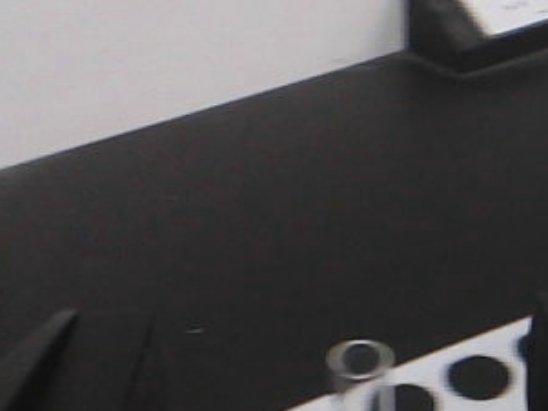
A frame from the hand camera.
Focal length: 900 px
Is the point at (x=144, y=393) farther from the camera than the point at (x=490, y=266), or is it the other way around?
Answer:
The point at (x=490, y=266)
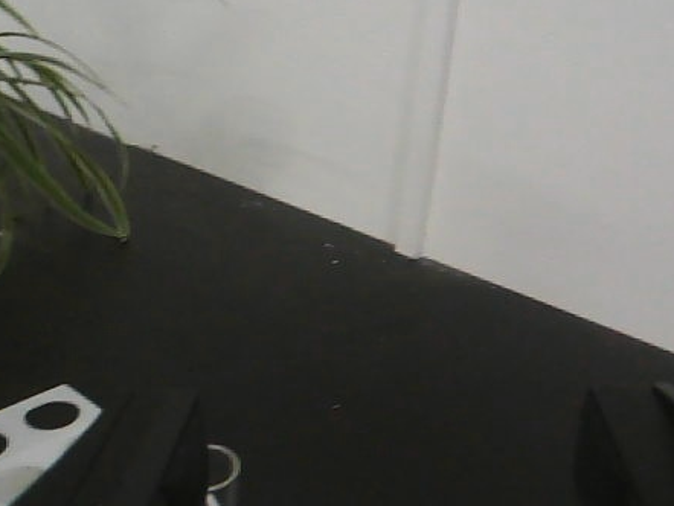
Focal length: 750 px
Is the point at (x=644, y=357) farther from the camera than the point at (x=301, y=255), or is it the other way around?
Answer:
The point at (x=301, y=255)
